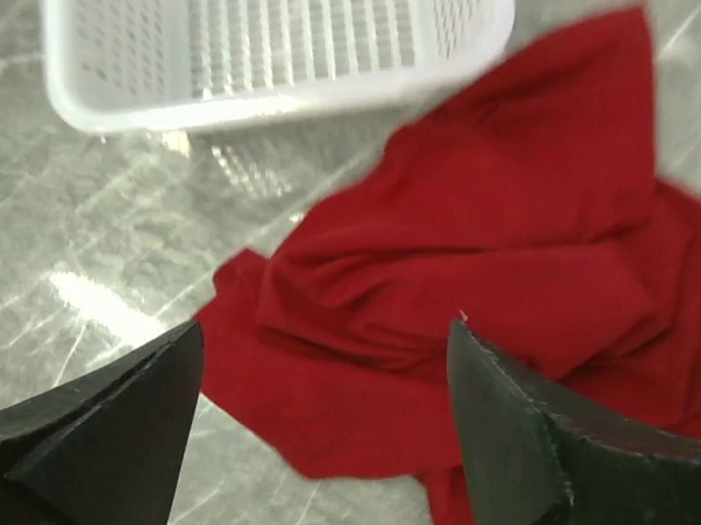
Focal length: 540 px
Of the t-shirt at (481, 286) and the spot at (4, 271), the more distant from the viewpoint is the spot at (4, 271).
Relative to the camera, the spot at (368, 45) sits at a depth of 0.40 m.
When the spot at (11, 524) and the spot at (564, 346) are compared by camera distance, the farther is the spot at (564, 346).
